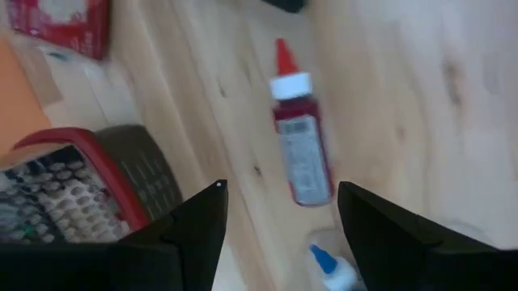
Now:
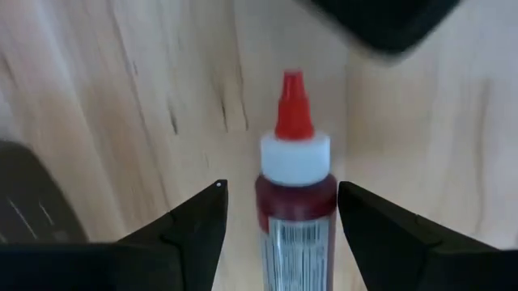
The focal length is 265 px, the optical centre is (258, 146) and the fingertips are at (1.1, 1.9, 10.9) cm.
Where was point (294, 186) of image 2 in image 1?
[291, 98]
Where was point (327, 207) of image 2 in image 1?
[310, 110]
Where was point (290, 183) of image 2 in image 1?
[289, 97]
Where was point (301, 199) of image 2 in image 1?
[296, 104]
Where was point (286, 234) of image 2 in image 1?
[289, 129]
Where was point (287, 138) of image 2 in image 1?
[280, 74]
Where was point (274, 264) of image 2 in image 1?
[289, 154]
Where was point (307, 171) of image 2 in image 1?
[297, 88]
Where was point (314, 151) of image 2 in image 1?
[299, 77]
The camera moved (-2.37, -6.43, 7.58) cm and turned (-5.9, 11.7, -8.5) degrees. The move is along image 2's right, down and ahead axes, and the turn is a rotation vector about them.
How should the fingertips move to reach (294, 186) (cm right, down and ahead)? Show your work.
Match in image 1: (291, 98)
Lens distortion: small
With the camera's turn undone = (291, 98) rotated by (5.9, -11.7, 8.5) degrees = (246, 71)
Shift in y = 71 − 186 = -115 px
Pixels from centre = 71 − 146 = -75 px
Depth = (focal length × move down − pixels from centre × move ahead) ÷ shift = (265 × (-6.43) − (-75) × 7.58) ÷ (-115) = (-1703.95 − (-568.5)) ÷ (-115) = -1135.45 ÷ (-115) = 9.9 cm
Right of the camera = (x − centre x) × depth ÷ focal length = (294 − 258) × 9.9 ÷ 265 = 1.3 cm
Down from the camera = (y − centre y) × depth ÷ focal length = (186 − 146) × 9.9 ÷ 265 = 1.5 cm
From the fingertips = (right, down, depth) − fingertips = (1.3, 1.5, 9.9) − (1.1, 1.9, 10.9) = (0.2, -0.4, -1.0) cm
Between the fingers? yes
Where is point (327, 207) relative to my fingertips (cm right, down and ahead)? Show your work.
Match in image 1: (310, 110)
Lens distortion: small
With the camera's turn undone = (310, 110) rotated by (5.9, -11.7, 8.5) degrees = (263, 87)
Shift in y = 87 − 207 = -120 px
Pixels from centre = 87 − 146 = -59 px
Depth = (focal length × move down − pixels from centre × move ahead) ÷ shift = (265 × (-6.43) − (-59) × 7.58) ÷ (-120) = (-1703.95 − (-447.22)) ÷ (-120) = -1256.73 ÷ (-120) = 10.5 cm
Right of the camera = (x − centre x) × depth ÷ focal length = (327 − 258) × 10.5 ÷ 265 = 2.7 cm
Down from the camera = (y − centre y) × depth ÷ focal length = (207 − 146) × 10.5 ÷ 265 = 2.4 cm
From the fingertips = (right, down, depth) − fingertips = (2.7, 2.4, 10.5) − (1.1, 1.9, 10.9) = (1.6, 0.5, -0.4) cm
Between the fingers? yes
